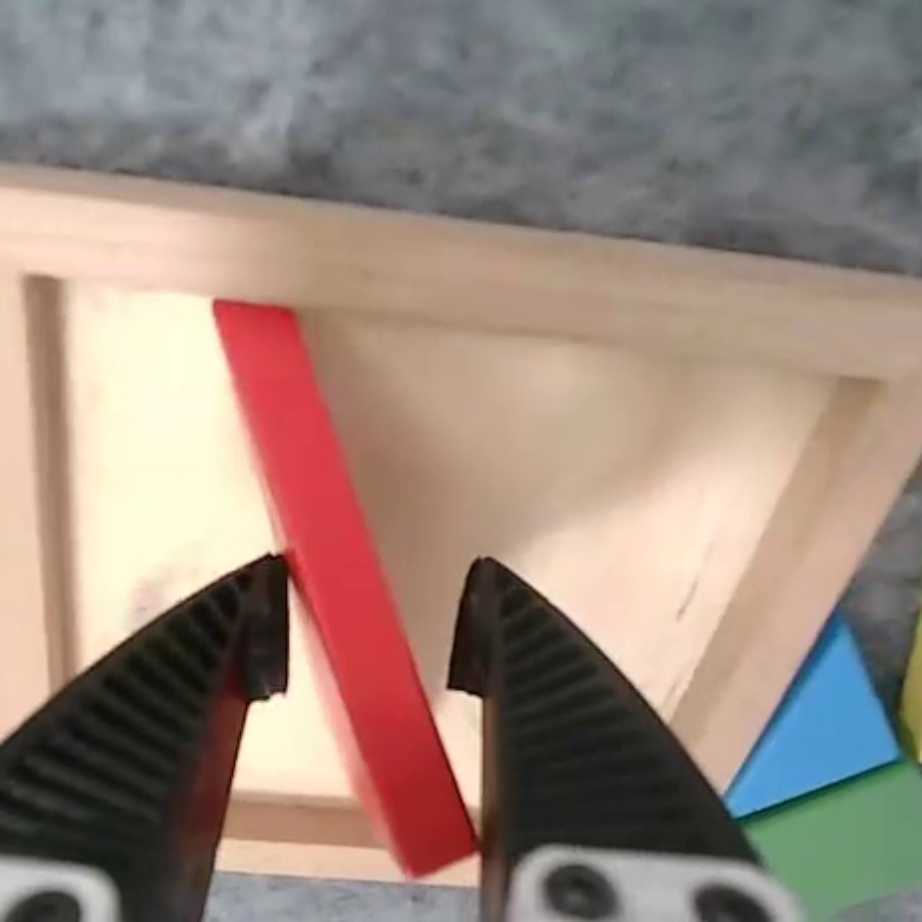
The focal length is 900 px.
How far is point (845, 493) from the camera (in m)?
0.128
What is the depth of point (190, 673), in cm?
10.1
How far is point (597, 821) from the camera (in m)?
0.081
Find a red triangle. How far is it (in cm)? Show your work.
Location: (302, 444)
Edges: (244, 304), (438, 870)
Span in pixels = sqrt((438 - 244)^2 + (870 - 304)^2) = 598 px
Actual span: about 6.9 cm
Distance from the camera = focal length * actual span / span in pixels = 900 * 6.9 / 598 = 10.4 cm
